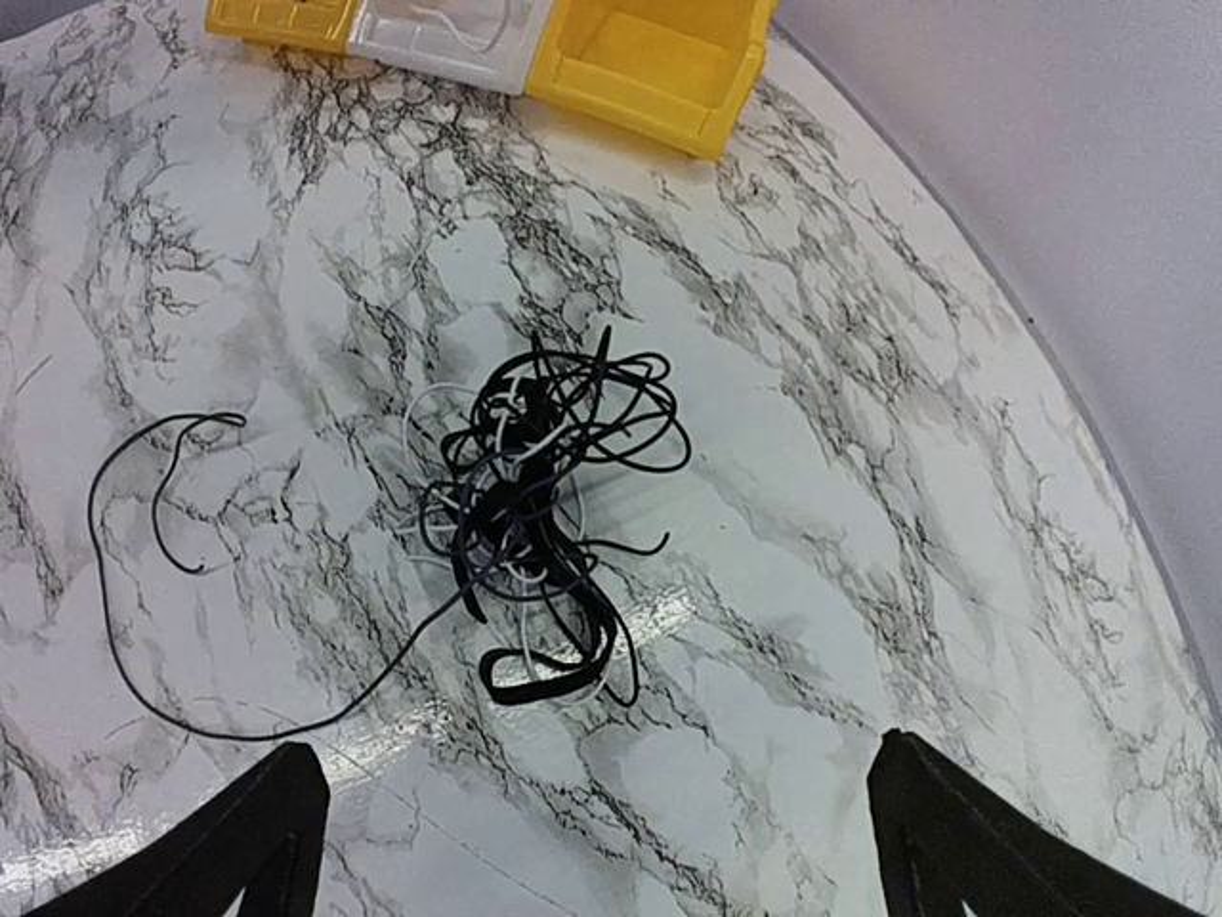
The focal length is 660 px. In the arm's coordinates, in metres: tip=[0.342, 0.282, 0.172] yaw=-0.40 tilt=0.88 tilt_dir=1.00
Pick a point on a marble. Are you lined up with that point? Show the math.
Marble: pixel (294, 239)
Going straight down, the gripper lands at: (518, 750)
Error right in the image ≈ -0.125 m
Error up in the image ≈ 0.237 m
Image right, in the arm's axes = (cos(yaw), sin(yaw)) = (cos(-0.40), sin(-0.40)) = (0.921, -0.389)
Image up, in the arm's axes = (-sin(yaw), cos(yaw)) = (0.389, 0.921)
Move = error right × image right + error up × image up = -0.125 × (0.921, -0.389) + 0.237 × (0.389, 0.921) = (-0.023, 0.267) m
Target = tip + move = (0.342, 0.282) + (-0.023, 0.267) = (0.319, 0.549) m
Length of the move = √((-0.023)² + 0.267²) = 0.268 m
Lined up (within 0.02 m)? 0.268 ≥ 0.02, so no
